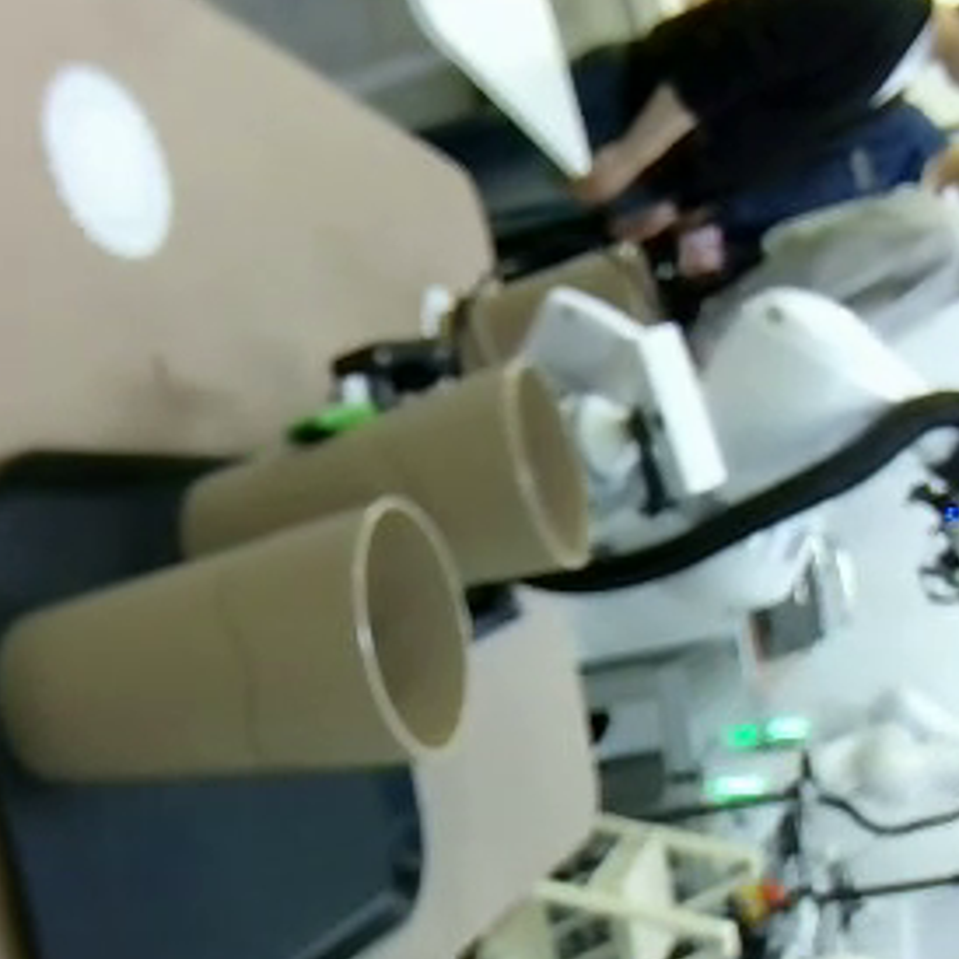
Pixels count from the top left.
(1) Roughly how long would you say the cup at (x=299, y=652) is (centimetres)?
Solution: Estimated 17.1 cm.
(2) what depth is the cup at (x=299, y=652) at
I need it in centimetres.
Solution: The cup at (x=299, y=652) sits about 38.9 cm away.
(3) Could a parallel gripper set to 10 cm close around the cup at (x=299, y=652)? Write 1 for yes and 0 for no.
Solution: 1
